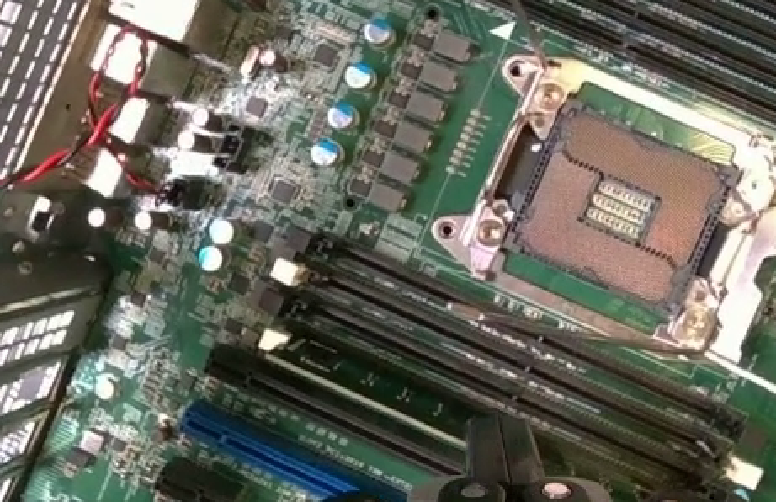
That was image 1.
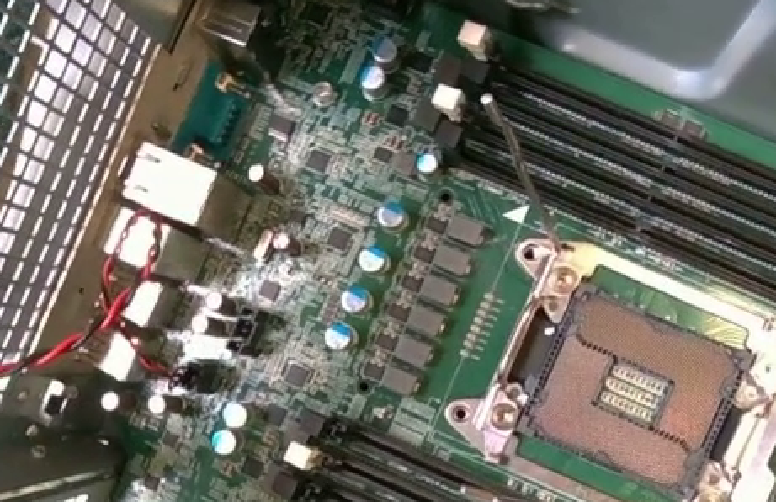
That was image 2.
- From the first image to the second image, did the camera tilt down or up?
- up
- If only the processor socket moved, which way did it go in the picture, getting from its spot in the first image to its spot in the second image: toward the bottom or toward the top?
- toward the bottom
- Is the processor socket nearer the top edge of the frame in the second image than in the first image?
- no
